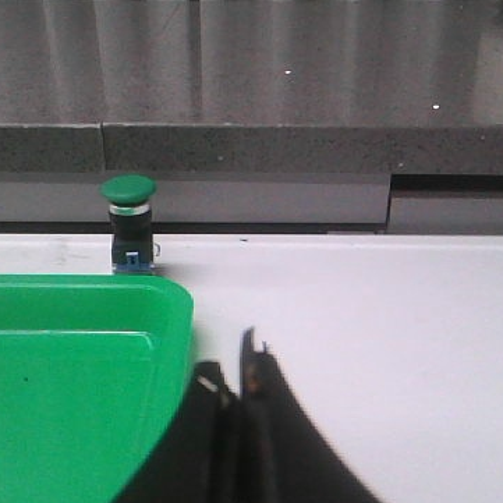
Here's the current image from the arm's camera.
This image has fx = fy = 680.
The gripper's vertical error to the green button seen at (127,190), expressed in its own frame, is 70 mm down.
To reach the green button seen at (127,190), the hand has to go left.
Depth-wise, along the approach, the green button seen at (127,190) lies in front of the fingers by 341 mm.
